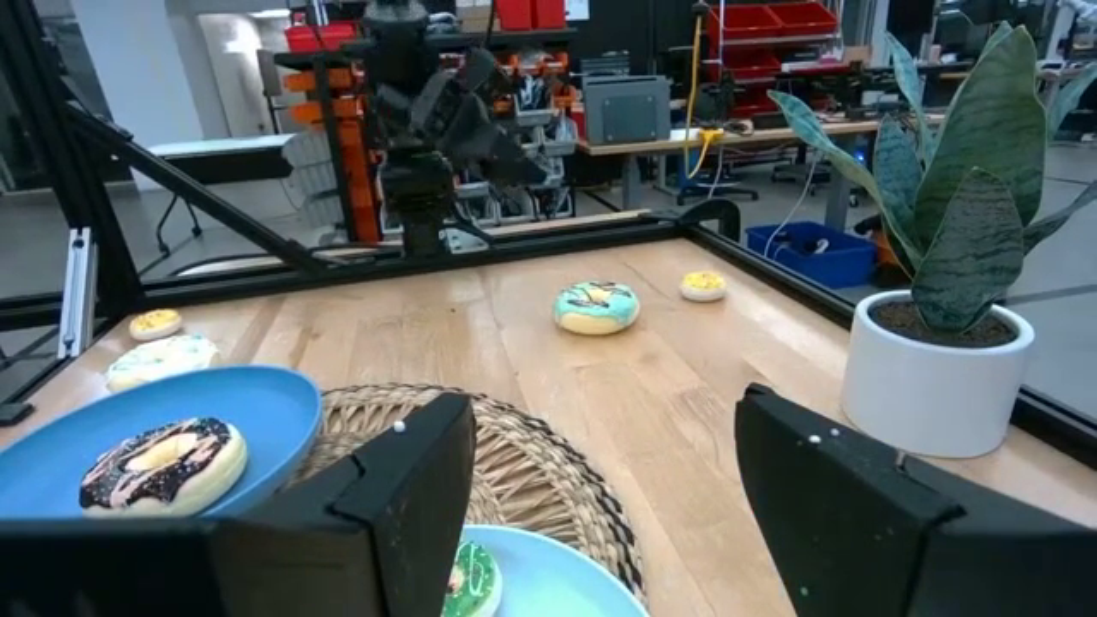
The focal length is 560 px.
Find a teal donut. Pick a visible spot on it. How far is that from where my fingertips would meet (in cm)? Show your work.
Where the fingertips would meet: pixel (608, 408), depth ≈ 10.9 cm
Teal donut: pixel (595, 309), depth ≈ 51.7 cm
Forward = object depth − fingertip depth = 51.7 − 10.9 = 40.8 cm
Right of the fingertips ≈ 2.8 cm
Down from the fingertips ≈ -2.3 cm
Total distance = √(forward² + right² + down²) = √(40.8² + 2.8² + (-2.3)²) = 41.0 cm
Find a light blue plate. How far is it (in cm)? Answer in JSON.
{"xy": [557, 585], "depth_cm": 25.3}
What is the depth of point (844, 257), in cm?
262.1
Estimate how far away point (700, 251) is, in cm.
73.6
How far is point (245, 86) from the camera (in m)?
4.187
